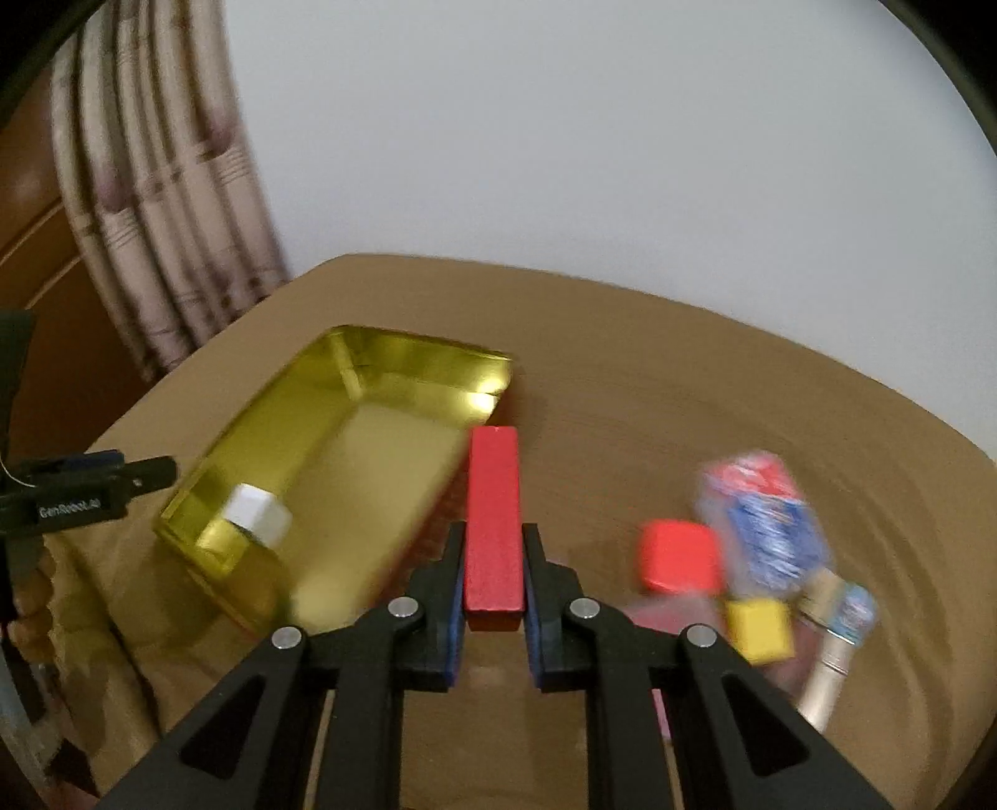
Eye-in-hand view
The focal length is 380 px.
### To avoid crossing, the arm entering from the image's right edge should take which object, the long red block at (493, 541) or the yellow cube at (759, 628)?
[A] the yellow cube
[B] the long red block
A

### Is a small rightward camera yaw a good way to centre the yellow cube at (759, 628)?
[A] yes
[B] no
A

